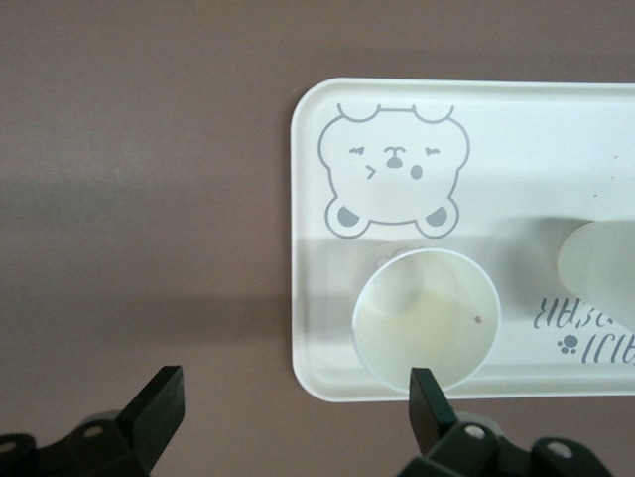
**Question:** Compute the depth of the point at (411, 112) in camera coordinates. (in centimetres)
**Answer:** 26 cm

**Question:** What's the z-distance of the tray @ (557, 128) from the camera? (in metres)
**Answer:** 0.26 m

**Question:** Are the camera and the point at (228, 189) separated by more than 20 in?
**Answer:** no

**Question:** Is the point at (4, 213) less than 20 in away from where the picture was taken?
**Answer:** yes

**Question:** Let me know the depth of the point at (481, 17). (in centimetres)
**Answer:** 25 cm

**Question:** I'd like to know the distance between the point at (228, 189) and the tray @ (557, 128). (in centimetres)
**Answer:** 23 cm

